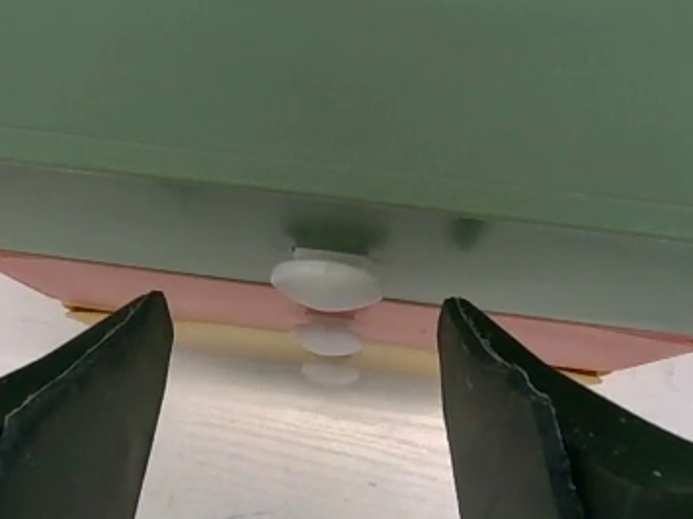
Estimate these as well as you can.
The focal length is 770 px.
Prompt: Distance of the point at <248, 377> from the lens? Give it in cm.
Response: I'd say 32 centimeters.

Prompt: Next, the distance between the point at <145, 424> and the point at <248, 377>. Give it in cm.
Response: About 19 centimeters.

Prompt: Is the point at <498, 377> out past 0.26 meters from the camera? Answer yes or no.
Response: No

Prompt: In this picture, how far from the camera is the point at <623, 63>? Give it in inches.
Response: Close to 5 inches.

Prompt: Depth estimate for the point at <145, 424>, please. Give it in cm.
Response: Approximately 13 centimeters.

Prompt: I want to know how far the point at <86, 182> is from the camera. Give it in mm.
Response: About 120 millimeters.

